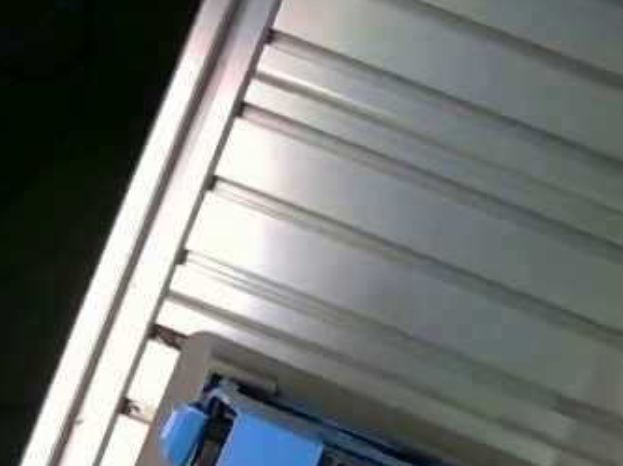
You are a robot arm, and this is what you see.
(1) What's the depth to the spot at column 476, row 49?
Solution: Around 0.390 m.
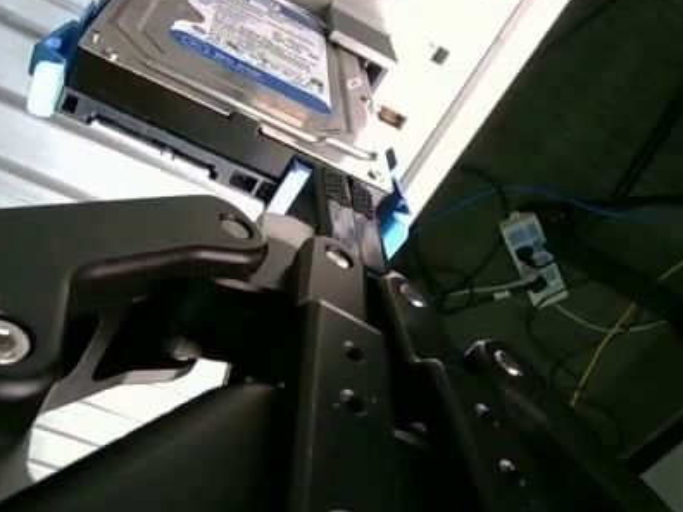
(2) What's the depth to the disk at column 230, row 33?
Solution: Around 0.241 m.
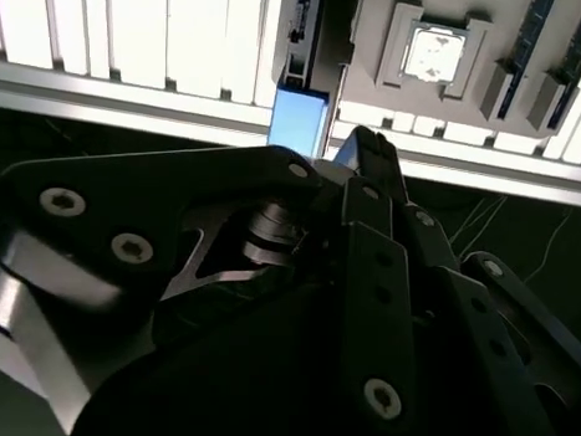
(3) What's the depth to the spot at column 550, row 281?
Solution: Around 1.533 m.
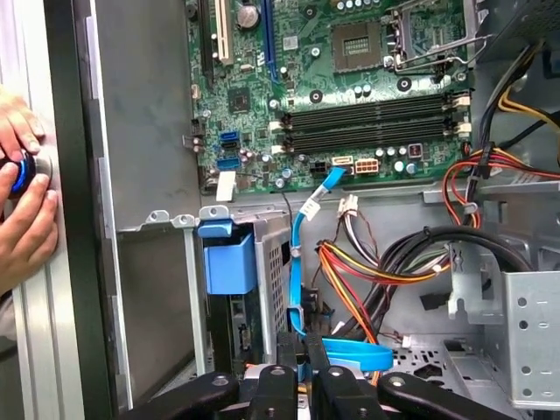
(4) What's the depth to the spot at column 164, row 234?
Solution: Around 0.281 m.
